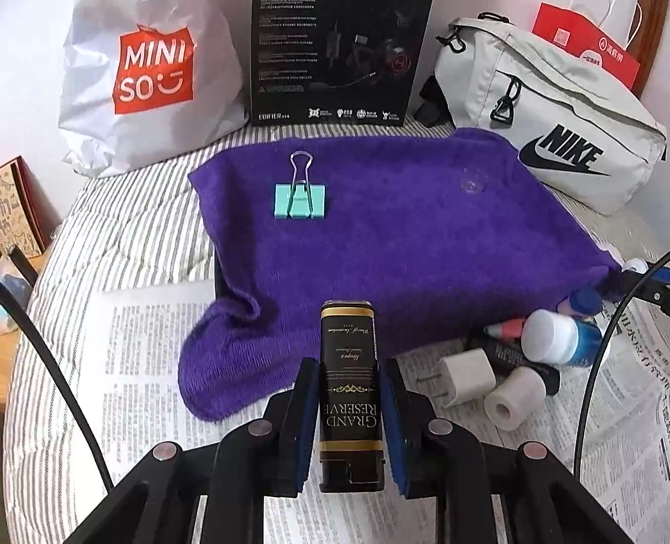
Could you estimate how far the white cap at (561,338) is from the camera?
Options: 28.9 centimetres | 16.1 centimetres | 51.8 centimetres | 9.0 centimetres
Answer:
16.1 centimetres
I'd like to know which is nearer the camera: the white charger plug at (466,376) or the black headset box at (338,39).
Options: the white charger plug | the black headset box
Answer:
the white charger plug
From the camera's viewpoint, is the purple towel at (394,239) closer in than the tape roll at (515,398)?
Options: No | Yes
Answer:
No
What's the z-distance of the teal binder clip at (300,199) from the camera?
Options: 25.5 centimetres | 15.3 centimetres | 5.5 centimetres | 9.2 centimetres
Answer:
25.5 centimetres
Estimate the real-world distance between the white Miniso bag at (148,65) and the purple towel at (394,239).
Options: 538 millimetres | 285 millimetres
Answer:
285 millimetres
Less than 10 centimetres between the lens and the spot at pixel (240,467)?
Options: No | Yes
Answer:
Yes
